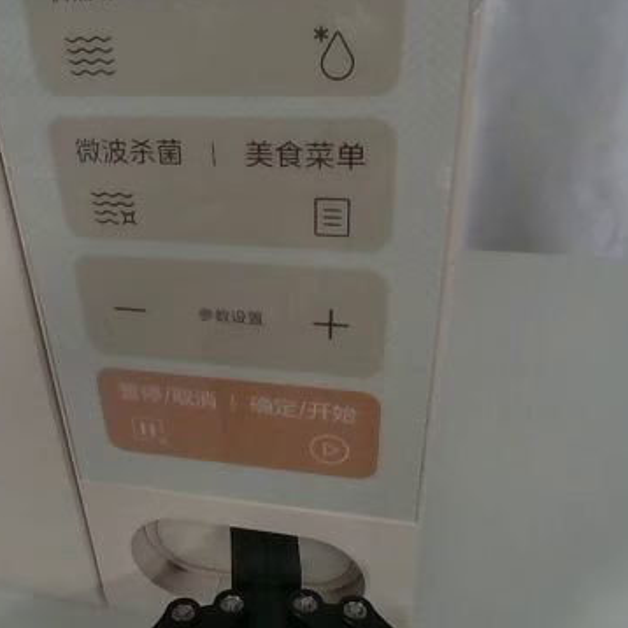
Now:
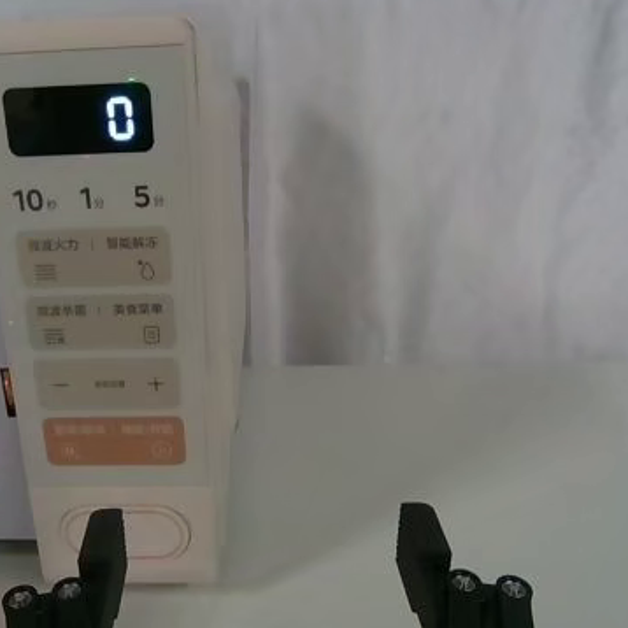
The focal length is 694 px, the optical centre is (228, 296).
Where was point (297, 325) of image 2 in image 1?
[493, 192]
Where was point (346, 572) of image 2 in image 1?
out of view
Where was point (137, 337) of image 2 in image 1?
[299, 222]
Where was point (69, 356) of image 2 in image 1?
[147, 255]
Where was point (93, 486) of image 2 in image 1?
[194, 493]
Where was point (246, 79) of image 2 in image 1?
out of view
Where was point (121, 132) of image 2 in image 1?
out of view
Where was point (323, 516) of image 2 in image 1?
[572, 523]
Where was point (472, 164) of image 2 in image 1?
out of view
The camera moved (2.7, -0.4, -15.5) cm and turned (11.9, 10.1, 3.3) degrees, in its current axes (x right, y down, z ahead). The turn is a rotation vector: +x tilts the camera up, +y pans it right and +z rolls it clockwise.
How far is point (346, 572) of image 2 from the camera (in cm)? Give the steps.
Same point in image 1: out of view, so can't triangulate
Depth ≈ 33.7 cm
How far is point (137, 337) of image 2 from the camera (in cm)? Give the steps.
Same point in image 1: (299, 222)
Lens distortion: small
Without the rotation = (299, 222) rotated by (-11.9, -10.1, -3.3) degrees = (176, 367)
Shift in x = 176 - 137 = 39 px
Pixels from centre = 176 - 228 = -52 px
Depth = (focal length × move right - pixels from centre × move ahead) / shift = (694 × 2.7 - (-52) × (-15.5)) / 39 = (1873.8 - 806) / 39 = 1067.8 / 39 = 27.4 cm
